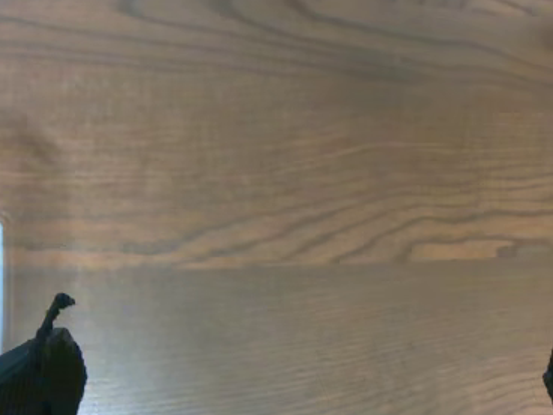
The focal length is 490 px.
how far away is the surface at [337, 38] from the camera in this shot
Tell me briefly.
Roughly 20.1 in from the viewpoint.
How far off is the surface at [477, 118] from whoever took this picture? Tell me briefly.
Maybe 20.5 in.
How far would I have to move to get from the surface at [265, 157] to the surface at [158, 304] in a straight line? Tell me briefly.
approx 6.6 in
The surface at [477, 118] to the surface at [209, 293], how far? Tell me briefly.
Roughly 13.4 in.
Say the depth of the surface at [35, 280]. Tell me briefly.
It's about 17.0 in away.
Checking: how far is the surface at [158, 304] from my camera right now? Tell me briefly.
Somewhere near 17.4 in.
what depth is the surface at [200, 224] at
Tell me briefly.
Looks like 18.1 in.
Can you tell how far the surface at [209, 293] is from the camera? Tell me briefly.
17.7 in.
